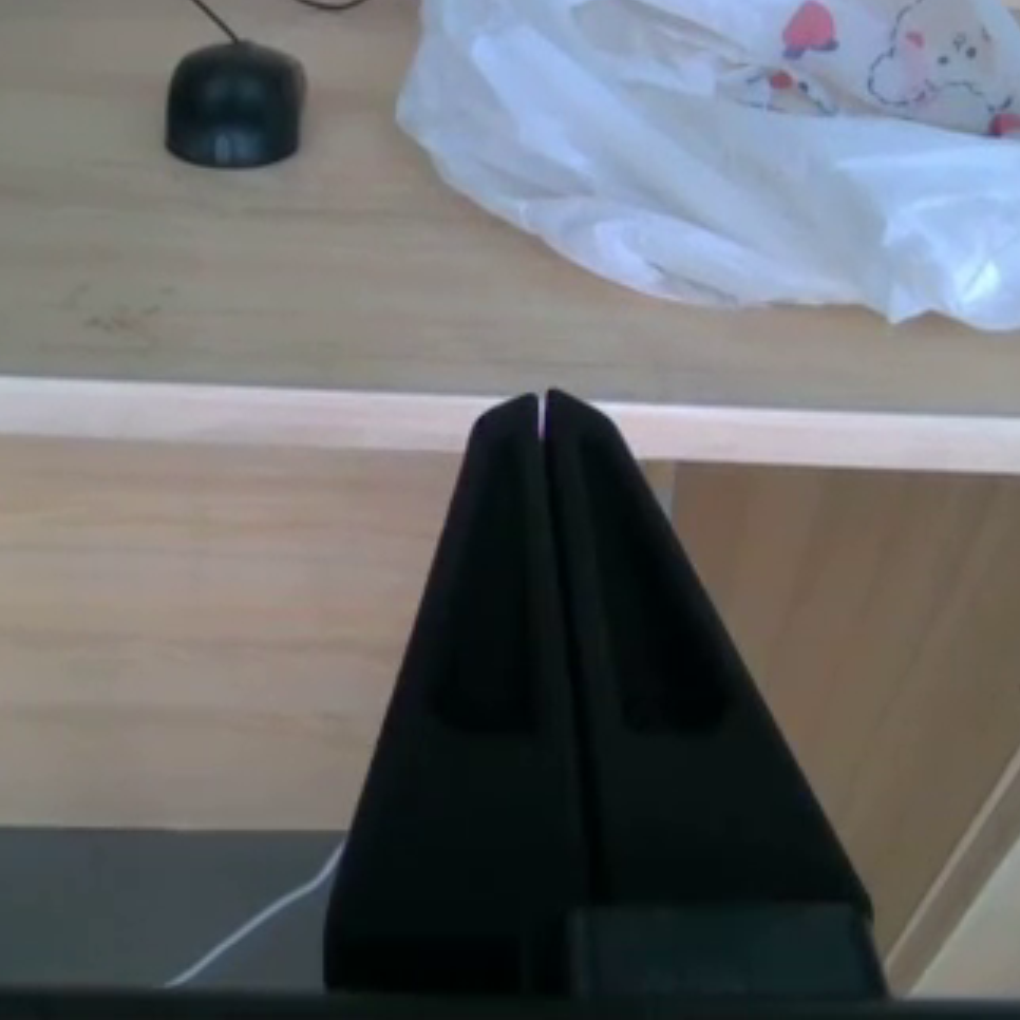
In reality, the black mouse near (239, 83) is 4.9 centimetres wide.
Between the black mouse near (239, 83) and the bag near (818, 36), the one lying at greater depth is the bag.
